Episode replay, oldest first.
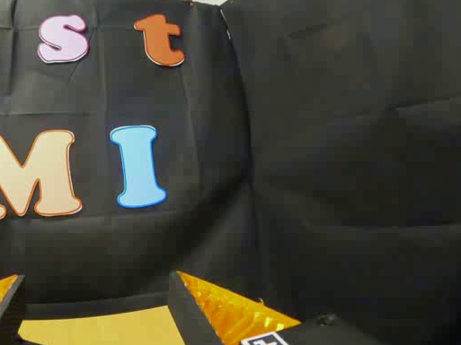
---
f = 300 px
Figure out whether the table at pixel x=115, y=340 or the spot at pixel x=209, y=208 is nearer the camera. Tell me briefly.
The table at pixel x=115, y=340.
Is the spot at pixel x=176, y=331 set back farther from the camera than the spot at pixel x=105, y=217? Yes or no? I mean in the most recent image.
no
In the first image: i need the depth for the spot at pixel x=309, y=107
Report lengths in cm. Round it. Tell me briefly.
Maybe 101 centimeters.
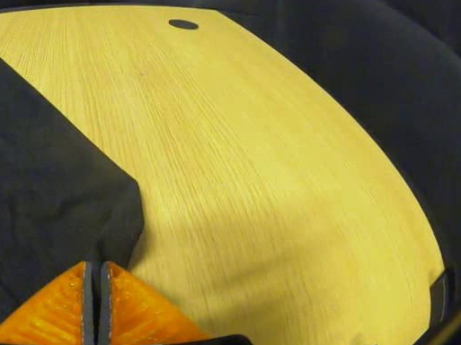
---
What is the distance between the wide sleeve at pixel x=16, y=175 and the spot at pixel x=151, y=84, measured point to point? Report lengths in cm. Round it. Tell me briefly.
That's roughly 17 centimeters.
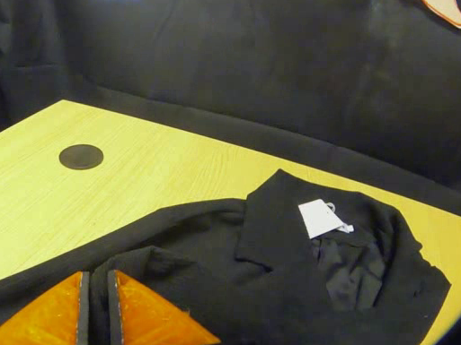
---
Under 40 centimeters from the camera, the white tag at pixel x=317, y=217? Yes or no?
yes
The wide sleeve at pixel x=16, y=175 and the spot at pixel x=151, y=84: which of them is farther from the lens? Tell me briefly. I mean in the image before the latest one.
The spot at pixel x=151, y=84.
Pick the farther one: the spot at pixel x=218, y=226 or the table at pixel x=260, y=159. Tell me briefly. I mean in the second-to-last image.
The table at pixel x=260, y=159 is further.
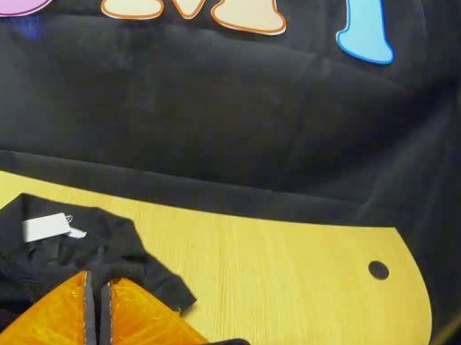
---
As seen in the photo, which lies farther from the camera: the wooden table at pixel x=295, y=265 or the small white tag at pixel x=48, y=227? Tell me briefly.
I think the wooden table.
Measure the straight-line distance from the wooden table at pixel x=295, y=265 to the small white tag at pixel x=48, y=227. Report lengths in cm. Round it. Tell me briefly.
About 35 centimeters apart.
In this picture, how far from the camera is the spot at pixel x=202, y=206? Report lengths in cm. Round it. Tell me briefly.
Roughly 69 centimeters.
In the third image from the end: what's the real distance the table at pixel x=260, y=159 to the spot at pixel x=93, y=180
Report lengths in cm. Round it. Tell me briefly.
About 13 centimeters, straight-line.
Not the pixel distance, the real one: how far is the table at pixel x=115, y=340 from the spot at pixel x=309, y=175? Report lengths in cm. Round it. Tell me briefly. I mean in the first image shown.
Approximately 81 centimeters.
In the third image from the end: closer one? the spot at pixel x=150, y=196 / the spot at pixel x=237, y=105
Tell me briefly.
The spot at pixel x=150, y=196, I think.
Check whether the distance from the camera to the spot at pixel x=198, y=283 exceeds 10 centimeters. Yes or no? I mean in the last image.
yes
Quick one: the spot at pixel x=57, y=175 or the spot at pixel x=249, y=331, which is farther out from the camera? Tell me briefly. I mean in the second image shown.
I think the spot at pixel x=57, y=175.
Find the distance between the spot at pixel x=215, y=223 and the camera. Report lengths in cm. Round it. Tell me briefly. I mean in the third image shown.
Around 26 centimeters.
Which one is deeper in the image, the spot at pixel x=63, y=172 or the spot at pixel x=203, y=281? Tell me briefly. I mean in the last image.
The spot at pixel x=63, y=172 is the more distant one.
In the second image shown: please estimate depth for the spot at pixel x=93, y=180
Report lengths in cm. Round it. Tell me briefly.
Roughly 17 centimeters.
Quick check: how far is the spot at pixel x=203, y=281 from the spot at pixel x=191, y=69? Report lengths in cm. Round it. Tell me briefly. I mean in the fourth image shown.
approx 43 centimeters
